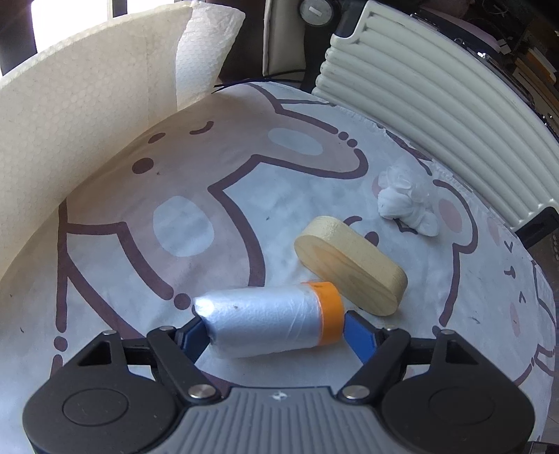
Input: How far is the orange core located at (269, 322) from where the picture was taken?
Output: 0.137 m.
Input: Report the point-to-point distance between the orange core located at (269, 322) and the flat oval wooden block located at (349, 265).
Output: 0.072 m.
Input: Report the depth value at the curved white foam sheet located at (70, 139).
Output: 0.168 m.
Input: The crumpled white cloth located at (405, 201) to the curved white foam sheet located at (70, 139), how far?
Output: 0.329 m.
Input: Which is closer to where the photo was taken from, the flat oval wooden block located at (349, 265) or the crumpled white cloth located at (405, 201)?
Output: The flat oval wooden block.
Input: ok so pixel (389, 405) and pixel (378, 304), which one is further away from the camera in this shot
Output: Pixel (378, 304).
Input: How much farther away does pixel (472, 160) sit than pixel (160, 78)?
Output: 0.062 m.
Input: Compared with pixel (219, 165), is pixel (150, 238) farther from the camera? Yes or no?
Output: No.
